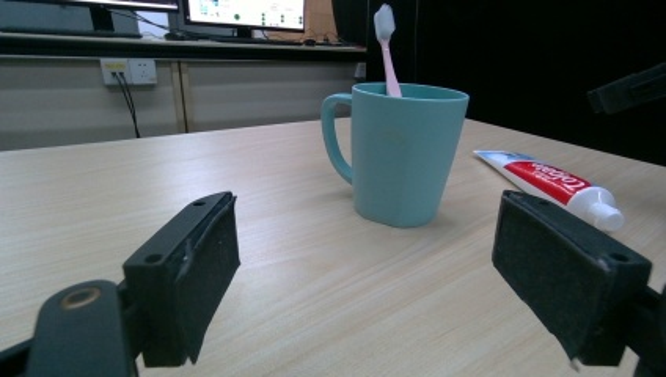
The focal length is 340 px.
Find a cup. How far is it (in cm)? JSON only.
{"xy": [404, 154], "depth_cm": 23.7}
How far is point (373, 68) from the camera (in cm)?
144.3
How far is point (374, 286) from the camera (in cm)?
20.4
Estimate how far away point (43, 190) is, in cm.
29.5
